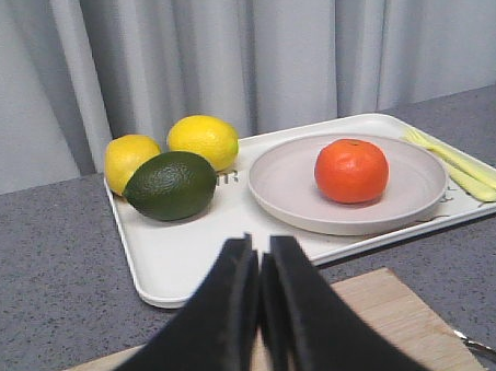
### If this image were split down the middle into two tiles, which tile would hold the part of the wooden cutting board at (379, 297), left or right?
right

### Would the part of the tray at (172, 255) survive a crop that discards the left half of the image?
no

